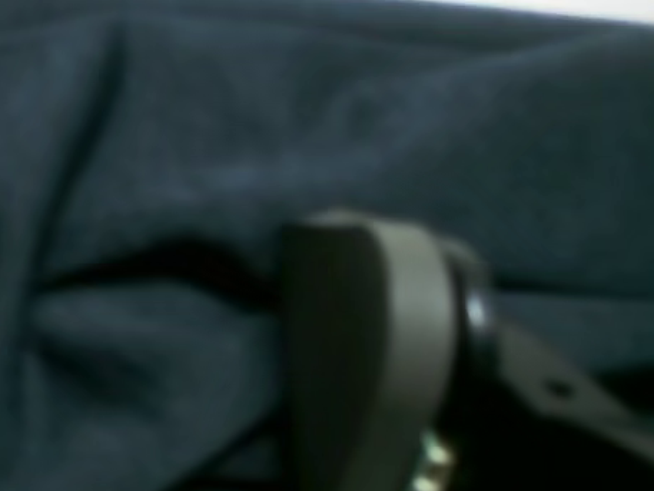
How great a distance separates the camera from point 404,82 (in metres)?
0.145

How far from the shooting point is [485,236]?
133mm

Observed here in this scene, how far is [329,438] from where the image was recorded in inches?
3.70

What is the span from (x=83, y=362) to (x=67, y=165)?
0.032 m

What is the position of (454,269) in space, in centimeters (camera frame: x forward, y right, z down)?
(8.9, 1.3, 0.3)

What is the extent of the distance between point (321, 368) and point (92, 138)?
0.058 m

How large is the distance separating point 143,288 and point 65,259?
0.014 m

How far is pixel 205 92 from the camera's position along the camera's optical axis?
0.138m

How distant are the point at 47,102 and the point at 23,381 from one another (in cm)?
4.6

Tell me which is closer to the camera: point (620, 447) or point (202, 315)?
point (620, 447)

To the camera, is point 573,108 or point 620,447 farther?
point 573,108

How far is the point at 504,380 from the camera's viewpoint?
0.084m

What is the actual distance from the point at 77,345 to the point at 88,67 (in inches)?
1.85

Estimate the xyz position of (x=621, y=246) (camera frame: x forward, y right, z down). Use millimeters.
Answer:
(146, 46, 1)

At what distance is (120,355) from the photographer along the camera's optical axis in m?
0.117

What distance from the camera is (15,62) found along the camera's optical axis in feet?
0.418

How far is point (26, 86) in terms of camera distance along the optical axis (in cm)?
12.5

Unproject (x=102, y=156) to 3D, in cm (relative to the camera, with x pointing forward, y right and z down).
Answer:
(12.7, -3.7, -1.5)

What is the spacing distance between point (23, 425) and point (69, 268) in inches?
1.03

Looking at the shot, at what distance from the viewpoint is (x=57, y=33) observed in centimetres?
13.1
